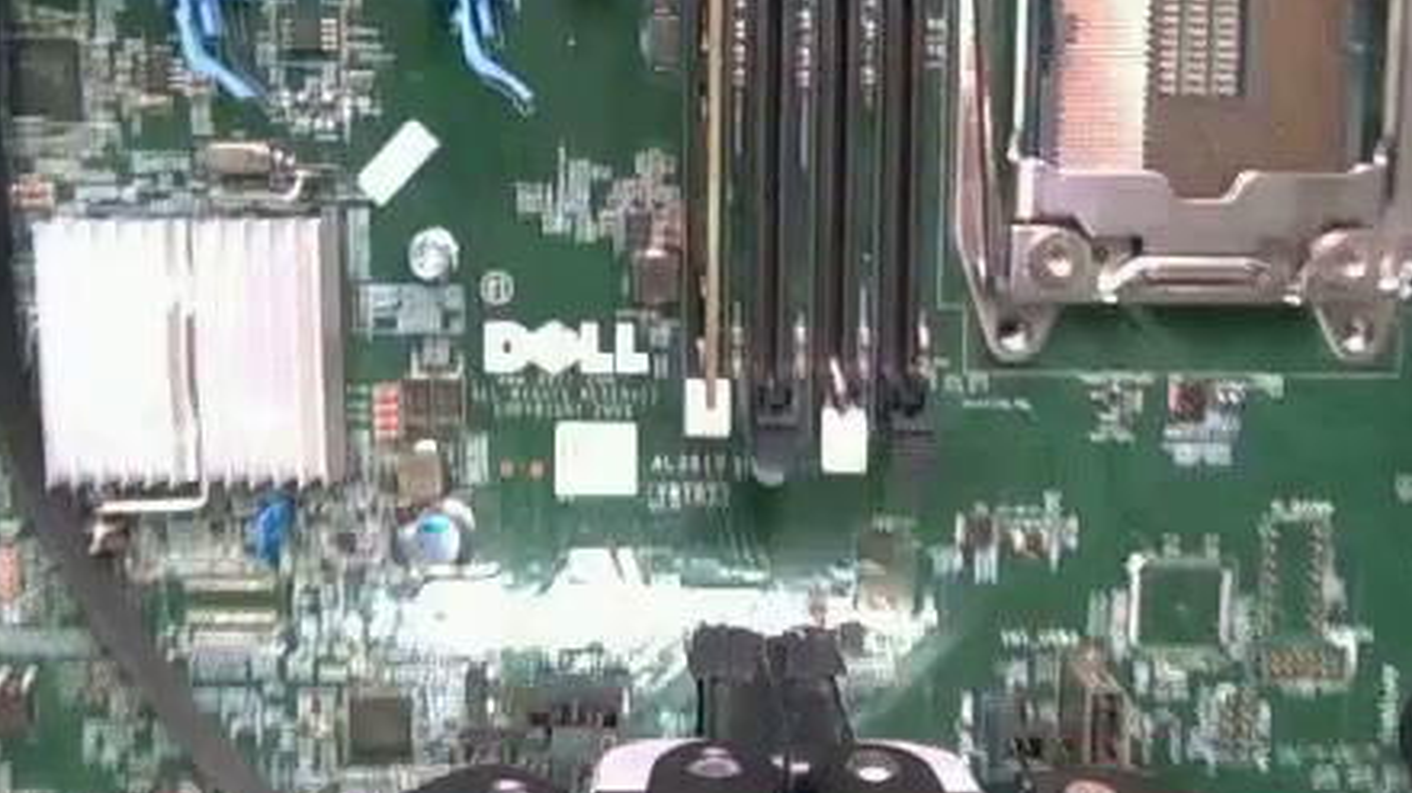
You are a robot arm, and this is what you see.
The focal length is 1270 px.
If the heatsink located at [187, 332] were picked up and set down at the motherboard located at [752, 69], which way would it have moved across the image: left or right? -> Right
Which vertical direction in the image is the heatsink from the motherboard located at [752, 69]? Answer up or down. -> Down
Based on the image, is the heatsink less than 30 mm across? True or false? -> False
